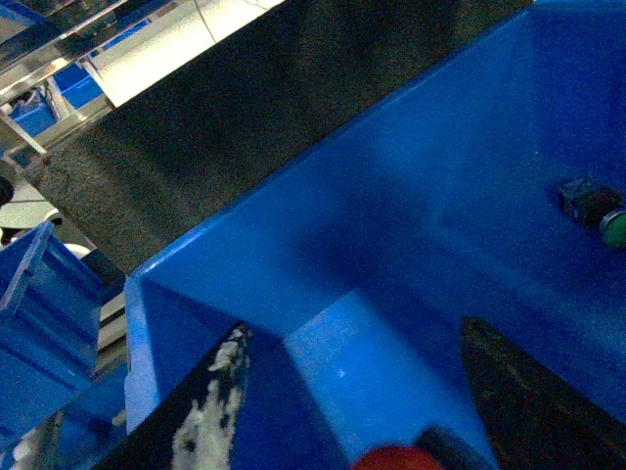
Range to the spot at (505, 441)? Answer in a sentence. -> Its depth is about 8.4 cm.
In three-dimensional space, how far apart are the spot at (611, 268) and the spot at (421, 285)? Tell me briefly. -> approx 16.4 cm
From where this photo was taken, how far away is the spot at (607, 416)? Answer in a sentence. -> I'd estimate 6.9 cm.
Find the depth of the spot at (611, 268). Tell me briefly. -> Approximately 33.7 cm.
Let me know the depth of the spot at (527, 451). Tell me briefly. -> Maybe 7.7 cm.
